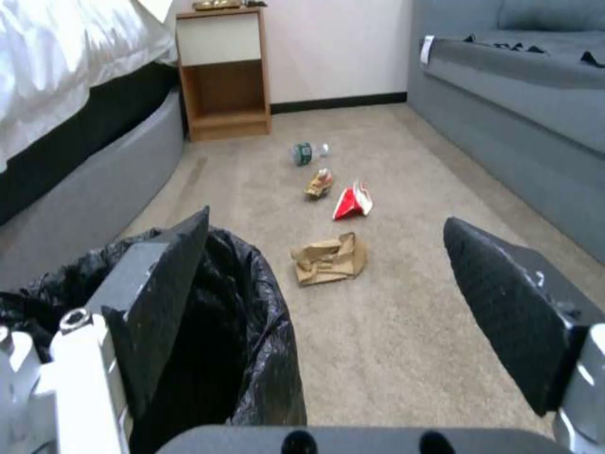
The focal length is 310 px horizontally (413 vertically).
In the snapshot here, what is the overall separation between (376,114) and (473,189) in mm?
806

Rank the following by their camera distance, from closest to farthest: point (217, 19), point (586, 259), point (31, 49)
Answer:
point (31, 49) → point (586, 259) → point (217, 19)

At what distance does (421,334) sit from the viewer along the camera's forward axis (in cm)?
59.9

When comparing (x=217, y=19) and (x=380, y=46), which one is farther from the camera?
(x=380, y=46)

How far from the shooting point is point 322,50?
174.6cm

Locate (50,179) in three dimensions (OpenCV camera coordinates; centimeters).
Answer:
(-58.1, -8.2, 70.5)

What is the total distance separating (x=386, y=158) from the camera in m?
1.254

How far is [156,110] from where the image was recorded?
1.265 meters

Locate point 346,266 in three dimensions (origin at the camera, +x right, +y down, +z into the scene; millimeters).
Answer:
(105, 71, 738)

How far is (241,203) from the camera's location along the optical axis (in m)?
1.033

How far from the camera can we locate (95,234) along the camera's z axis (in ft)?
2.750

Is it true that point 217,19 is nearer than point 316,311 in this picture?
No

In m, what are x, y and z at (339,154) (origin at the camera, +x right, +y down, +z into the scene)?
(0.160, -0.231, 1.315)

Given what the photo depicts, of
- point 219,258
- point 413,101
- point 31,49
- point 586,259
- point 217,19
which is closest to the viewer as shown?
point 219,258

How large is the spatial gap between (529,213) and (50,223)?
49.63 inches

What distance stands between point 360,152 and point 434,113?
1.501 feet

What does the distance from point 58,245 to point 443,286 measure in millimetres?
902

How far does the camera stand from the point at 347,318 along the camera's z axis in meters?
0.641

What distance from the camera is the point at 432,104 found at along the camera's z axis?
4.882ft

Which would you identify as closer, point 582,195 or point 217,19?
point 582,195

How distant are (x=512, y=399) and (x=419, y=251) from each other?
0.345 m

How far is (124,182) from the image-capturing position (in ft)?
3.104

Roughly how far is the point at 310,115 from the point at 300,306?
1272mm
